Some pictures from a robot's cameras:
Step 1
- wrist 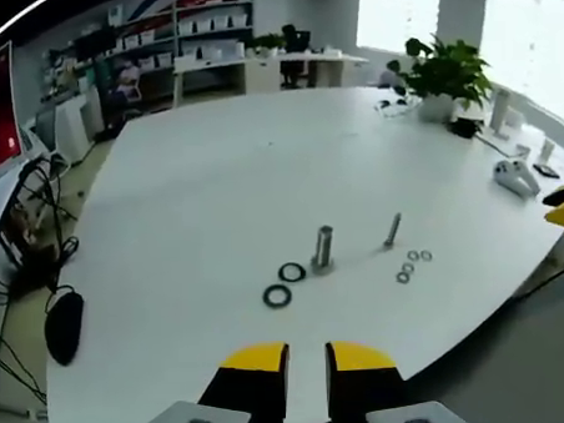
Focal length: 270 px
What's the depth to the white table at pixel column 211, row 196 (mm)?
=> about 493 mm
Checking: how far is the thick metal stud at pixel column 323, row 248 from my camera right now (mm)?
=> about 317 mm
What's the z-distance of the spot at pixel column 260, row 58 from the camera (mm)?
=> about 2980 mm
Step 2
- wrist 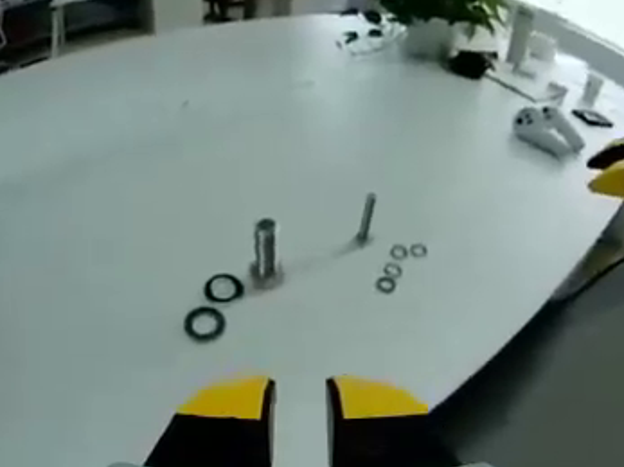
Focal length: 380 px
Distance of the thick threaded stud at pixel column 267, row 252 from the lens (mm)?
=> about 322 mm
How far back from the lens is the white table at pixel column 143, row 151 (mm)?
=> about 499 mm
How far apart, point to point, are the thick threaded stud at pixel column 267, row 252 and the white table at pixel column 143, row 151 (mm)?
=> about 300 mm
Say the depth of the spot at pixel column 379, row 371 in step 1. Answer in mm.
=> about 76 mm
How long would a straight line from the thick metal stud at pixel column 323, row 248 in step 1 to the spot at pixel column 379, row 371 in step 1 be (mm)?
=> about 242 mm
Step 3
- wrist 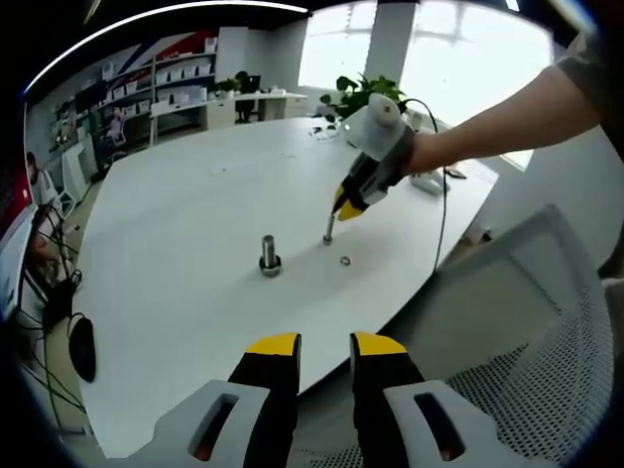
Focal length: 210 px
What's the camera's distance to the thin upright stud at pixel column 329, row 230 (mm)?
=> about 389 mm
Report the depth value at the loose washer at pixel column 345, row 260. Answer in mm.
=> about 374 mm
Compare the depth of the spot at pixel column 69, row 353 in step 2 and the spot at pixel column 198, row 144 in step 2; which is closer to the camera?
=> the spot at pixel column 69, row 353 in step 2
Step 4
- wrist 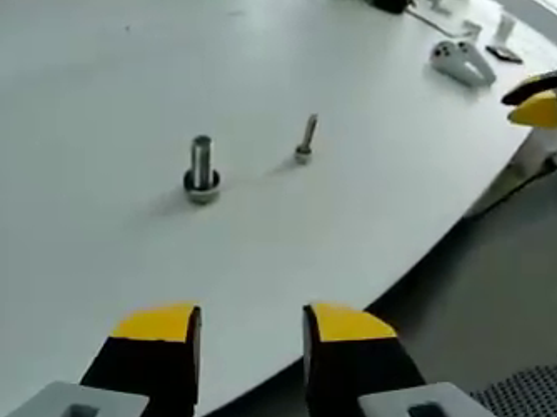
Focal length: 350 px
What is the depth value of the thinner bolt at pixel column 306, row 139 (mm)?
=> about 390 mm
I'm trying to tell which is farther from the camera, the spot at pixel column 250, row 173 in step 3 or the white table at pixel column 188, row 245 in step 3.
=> the spot at pixel column 250, row 173 in step 3
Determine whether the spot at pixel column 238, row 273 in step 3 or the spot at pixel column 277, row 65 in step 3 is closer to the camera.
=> the spot at pixel column 238, row 273 in step 3
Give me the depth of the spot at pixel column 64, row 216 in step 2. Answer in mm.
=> about 388 mm
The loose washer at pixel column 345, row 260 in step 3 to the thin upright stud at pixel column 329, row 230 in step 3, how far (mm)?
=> about 62 mm
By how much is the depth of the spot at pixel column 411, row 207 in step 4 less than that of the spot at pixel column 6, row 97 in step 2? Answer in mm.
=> 266 mm
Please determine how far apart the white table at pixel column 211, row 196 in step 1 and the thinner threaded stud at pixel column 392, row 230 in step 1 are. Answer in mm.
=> about 328 mm
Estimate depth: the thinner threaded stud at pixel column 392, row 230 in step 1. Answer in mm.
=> about 352 mm
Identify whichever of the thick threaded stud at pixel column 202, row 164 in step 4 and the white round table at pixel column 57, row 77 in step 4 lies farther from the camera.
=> the white round table
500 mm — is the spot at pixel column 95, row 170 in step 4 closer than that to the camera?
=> yes
